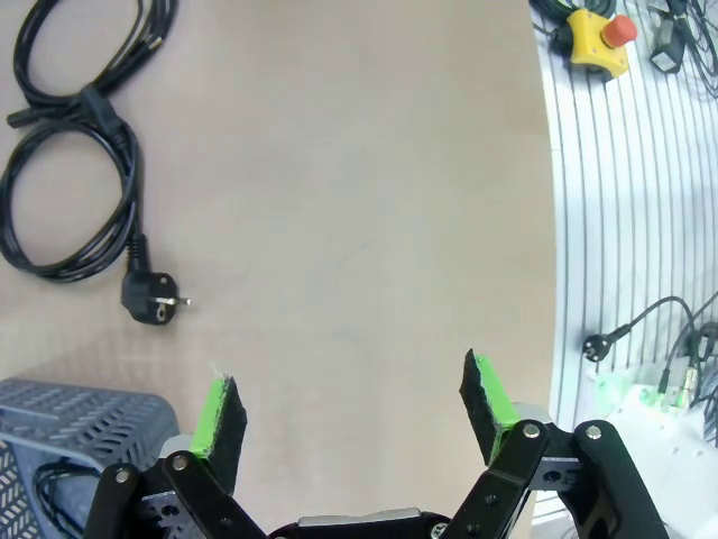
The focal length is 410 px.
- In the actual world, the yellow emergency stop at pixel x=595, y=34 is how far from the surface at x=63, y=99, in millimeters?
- Around 590 mm
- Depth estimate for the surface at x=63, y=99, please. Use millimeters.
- Around 251 mm
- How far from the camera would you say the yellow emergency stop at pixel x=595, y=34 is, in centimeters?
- Around 39.5 cm
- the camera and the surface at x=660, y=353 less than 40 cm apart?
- Nope
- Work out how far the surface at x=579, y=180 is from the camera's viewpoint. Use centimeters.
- Around 46.3 cm
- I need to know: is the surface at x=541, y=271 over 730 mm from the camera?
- Nope
